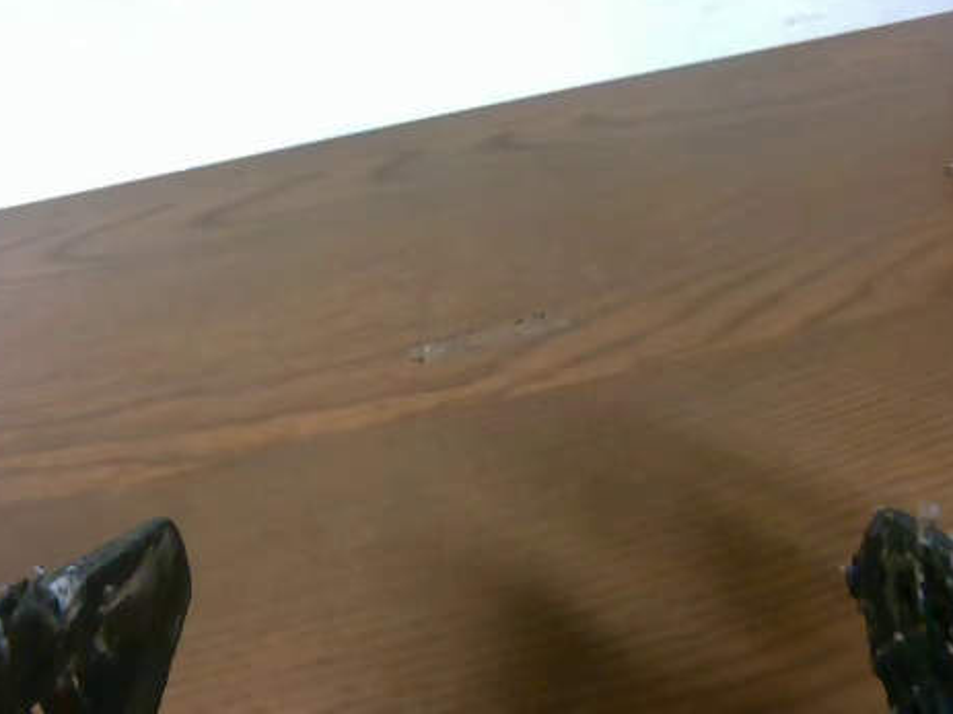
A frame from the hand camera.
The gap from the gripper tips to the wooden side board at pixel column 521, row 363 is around 0.22 meters.
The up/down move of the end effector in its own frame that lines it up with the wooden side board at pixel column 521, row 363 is 0.07 meters down.
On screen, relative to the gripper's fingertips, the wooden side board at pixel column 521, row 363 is higher.
